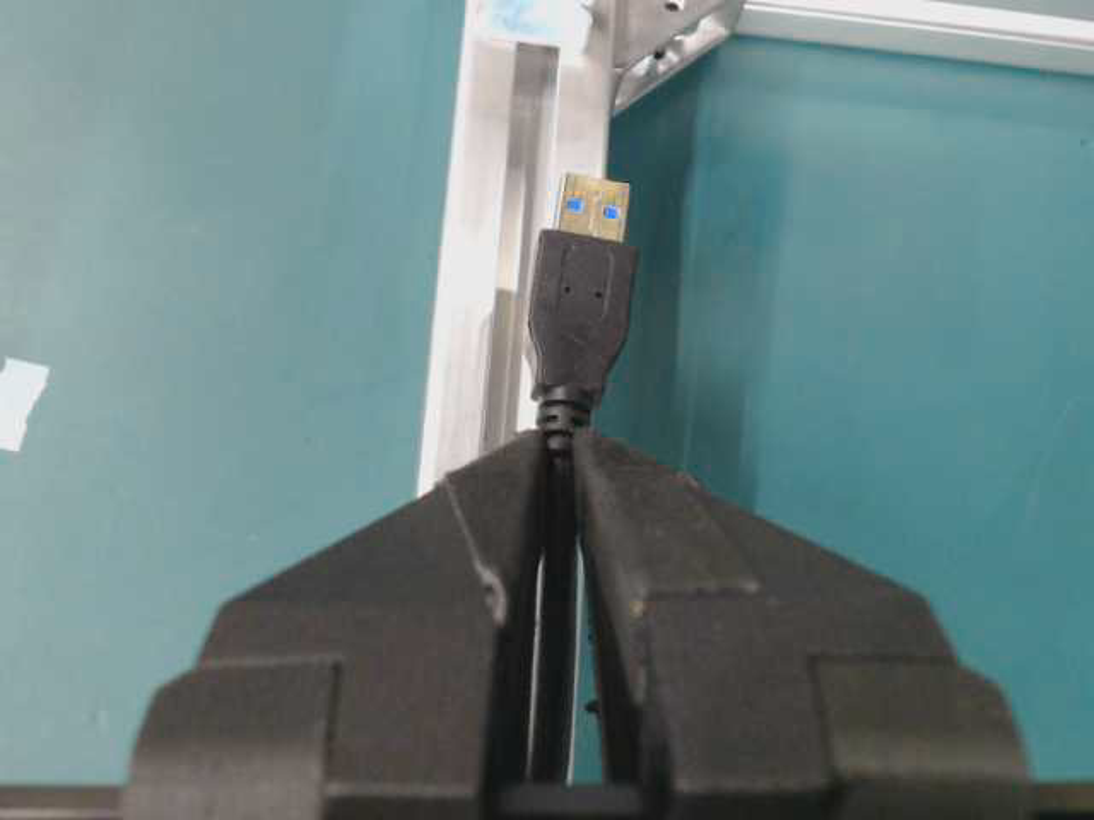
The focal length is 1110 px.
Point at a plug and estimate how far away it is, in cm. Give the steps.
Location: (582, 310)
Edge pixels: (530, 307), (628, 319)
Size in the image = √((628 - 530)² + (319 - 307)²) = 99 px
Actual size ≈ 1.5 cm
Distance from the camera = focal length × actual size / size in the image = 1110 × 1.5 / 99 = 16.8 cm
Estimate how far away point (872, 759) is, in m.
0.068
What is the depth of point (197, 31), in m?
0.238
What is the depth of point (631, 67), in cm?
22.2
